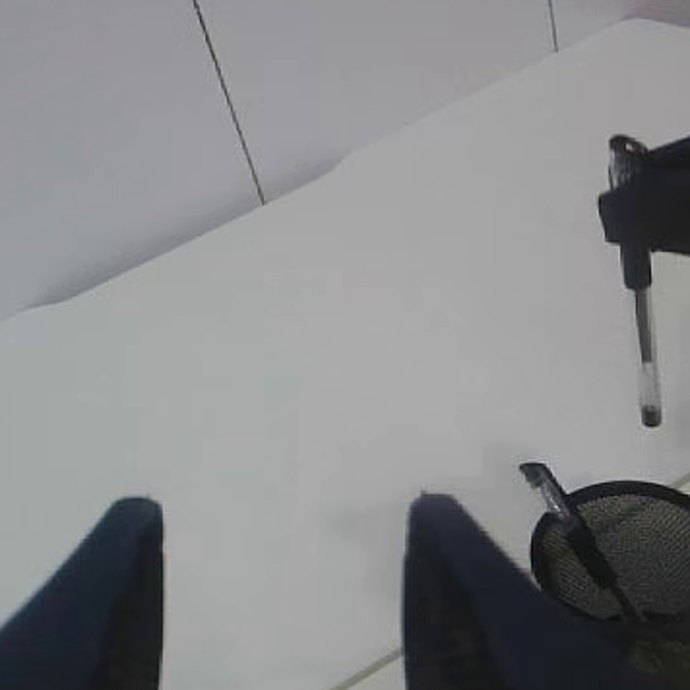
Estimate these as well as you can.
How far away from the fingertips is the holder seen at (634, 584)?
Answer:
38.4 cm
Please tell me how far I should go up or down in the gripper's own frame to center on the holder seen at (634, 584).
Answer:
20.7 cm down
